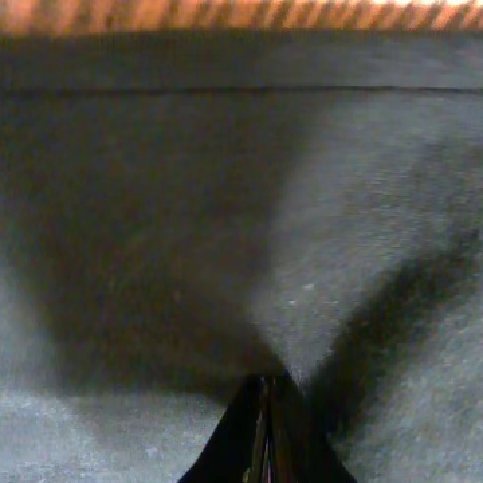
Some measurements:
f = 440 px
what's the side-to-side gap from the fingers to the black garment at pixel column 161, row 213 left 1.9 centimetres
